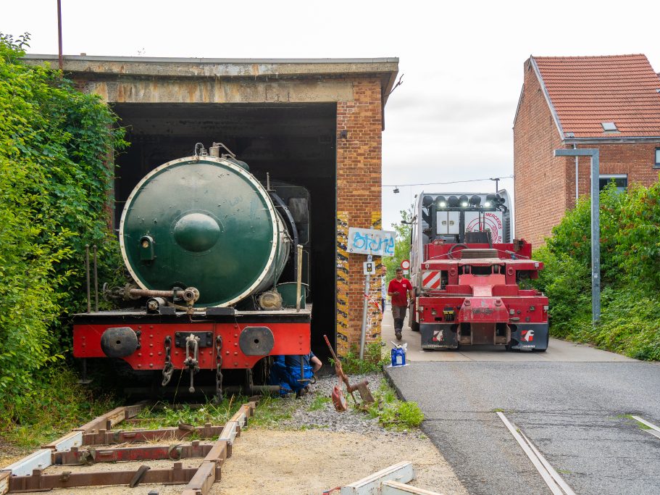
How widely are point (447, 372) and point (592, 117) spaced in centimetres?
1828

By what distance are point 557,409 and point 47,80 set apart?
8.06 m

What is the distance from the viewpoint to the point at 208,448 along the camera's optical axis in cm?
556

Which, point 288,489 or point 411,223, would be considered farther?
point 411,223

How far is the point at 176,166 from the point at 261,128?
6.73m

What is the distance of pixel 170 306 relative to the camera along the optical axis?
734 centimetres

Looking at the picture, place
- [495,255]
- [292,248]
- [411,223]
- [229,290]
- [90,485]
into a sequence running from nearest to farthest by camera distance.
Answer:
[90,485]
[229,290]
[292,248]
[495,255]
[411,223]

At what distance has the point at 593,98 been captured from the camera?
1040 inches

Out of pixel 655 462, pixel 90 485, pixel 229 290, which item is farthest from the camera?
pixel 229 290

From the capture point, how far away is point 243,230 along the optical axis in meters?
7.72

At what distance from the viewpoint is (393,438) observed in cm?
662

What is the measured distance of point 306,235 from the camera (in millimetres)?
10313

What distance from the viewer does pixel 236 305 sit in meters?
7.94

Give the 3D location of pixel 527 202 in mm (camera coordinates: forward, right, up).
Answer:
(29675, 8307, 1894)

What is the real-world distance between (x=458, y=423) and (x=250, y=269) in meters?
2.74

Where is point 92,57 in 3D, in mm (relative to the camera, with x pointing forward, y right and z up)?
(10505, -3543, 2830)

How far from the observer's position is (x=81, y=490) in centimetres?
482

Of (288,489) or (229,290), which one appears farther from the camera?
(229,290)

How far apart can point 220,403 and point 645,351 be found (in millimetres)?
7958

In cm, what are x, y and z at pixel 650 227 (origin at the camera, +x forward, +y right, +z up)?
(1365, 622, 38)

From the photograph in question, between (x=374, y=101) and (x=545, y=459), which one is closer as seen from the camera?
(x=545, y=459)

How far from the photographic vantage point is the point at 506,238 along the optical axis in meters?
17.0

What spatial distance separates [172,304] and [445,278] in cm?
788
